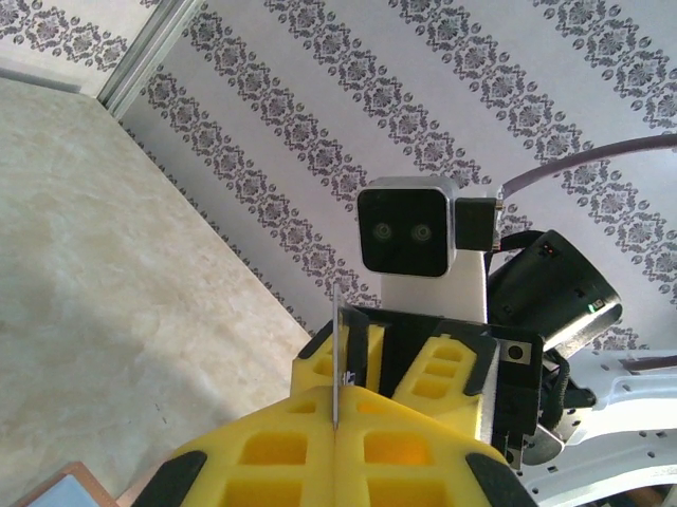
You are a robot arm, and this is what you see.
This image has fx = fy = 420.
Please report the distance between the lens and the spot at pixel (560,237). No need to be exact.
0.24 m
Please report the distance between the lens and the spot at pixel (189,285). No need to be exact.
0.54 m
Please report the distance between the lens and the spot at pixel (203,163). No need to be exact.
0.76 m
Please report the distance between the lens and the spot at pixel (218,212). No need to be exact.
0.77 m
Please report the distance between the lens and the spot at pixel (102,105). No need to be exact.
0.75 m
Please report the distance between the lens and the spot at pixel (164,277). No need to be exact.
0.51 m
